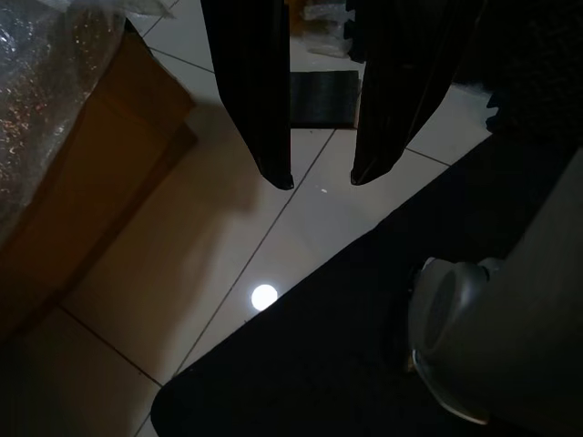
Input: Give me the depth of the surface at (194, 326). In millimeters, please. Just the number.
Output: 655
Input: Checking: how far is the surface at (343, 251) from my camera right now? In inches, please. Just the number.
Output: 25.2
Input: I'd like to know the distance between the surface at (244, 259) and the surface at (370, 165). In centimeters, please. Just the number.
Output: 60.2
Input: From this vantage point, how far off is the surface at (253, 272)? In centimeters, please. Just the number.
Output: 66.7
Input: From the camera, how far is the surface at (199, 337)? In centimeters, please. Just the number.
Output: 64.7
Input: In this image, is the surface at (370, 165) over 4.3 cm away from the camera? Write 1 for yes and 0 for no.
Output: 1
